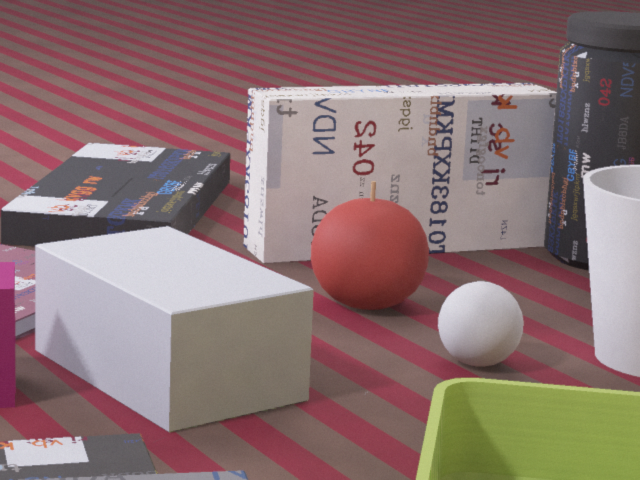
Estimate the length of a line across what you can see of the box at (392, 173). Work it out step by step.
Real size ≈ 18.3 cm
Opposite edges: (246, 176), (549, 170)
Size in pixels = √((549 - 246)² + (176 - 170)²) = 303 px
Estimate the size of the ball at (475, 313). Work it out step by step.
Real size ≈ 3.9 cm
Opposite edges: (461, 286), (499, 361)
Size in pixels = √((499 - 461)² + (361 - 286)²) = 84 px
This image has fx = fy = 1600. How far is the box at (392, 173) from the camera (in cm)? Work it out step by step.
Distance from the camera = focal length · real size / size in pixels = 1600 · 18.3 / 303 = 96.6 cm
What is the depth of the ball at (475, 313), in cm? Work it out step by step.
Distance from the camera = focal length · real size / size in pixels = 1600 · 3.9 / 84 = 74.3 cm
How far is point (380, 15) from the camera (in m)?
2.045
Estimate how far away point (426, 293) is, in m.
0.864
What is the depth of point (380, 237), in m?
0.802
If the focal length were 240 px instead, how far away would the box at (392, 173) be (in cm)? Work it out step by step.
Distance from the camera = focal length · real size / size in pixels = 240 · 18.3 / 303 = 14.5 cm
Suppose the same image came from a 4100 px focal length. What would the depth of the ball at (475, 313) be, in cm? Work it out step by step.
Distance from the camera = focal length · real size / size in pixels = 4100 · 3.9 / 84 = 190.4 cm
